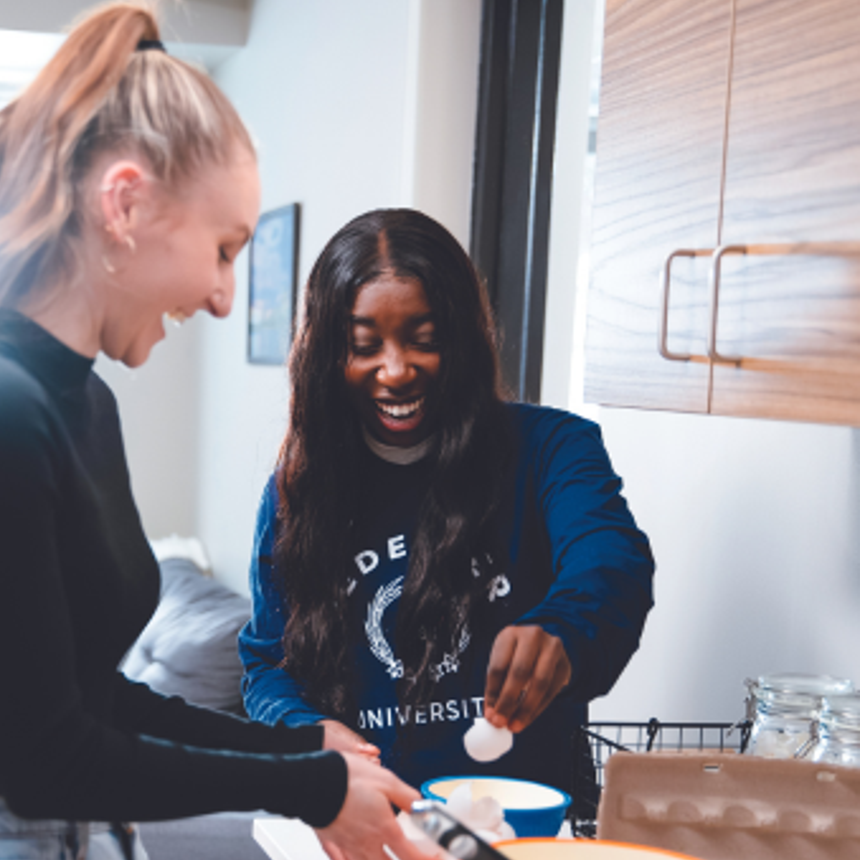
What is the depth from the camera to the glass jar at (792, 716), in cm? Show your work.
Edges: (747, 683), (851, 683)
Real size parallel to the image plane ≈ 11.1 cm
Size in pixels = 851 - 747 = 104 px
Focal length ≈ 1250 px
Depth = focal length · real size / size in pixels = 1250 · 11.1 / 104 = 133.4 cm
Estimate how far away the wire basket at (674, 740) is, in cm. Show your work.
Edges: (570, 822), (750, 722)
Real size parallel to the image plane ≈ 22.9 cm
Size in pixels = √((750 - 570)² + (822 - 722)²) = 206 px
Depth = focal length · real size / size in pixels = 1250 · 22.9 / 206 = 139.0 cm
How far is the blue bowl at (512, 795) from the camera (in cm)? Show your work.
Edges: (421, 784), (562, 823)
Real size parallel to the image plane ≈ 13.8 cm
Size in pixels = √((562 - 421)² + (823 - 784)²) = 146 px
Depth = focal length · real size / size in pixels = 1250 · 13.8 / 146 = 118.2 cm
